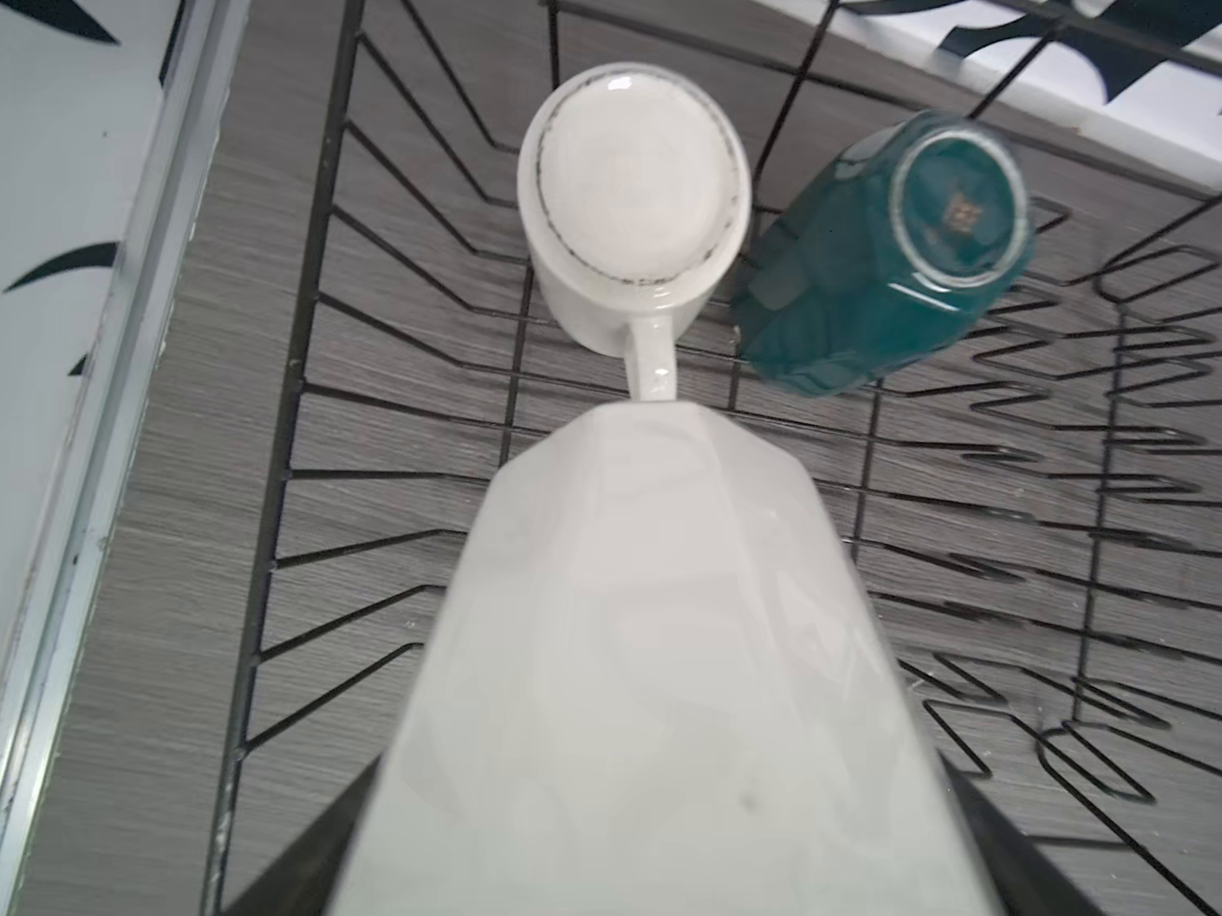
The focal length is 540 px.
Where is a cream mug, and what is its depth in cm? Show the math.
Position in the image: (629, 187)
Edge pixels: (524, 139), (720, 280)
Size in pixels = sqrt((720 - 524)^2 + (280 - 139)^2) = 241 px
Actual size ≈ 8.1 cm
Distance = focal length * actual size / size in pixels = 540 * 8.1 / 241 = 18.1 cm
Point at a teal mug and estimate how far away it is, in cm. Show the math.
Position in the image: (883, 251)
Edge pixels: (805, 186), (962, 337)
Size in pixels = sqrt((962 - 805)^2 + (337 - 186)^2) = 218 px
Actual size ≈ 7.4 cm
Distance = focal length * actual size / size in pixels = 540 * 7.4 / 218 = 18.3 cm
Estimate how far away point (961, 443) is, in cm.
30.6
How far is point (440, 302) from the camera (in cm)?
27.8
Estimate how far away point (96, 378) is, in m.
0.31
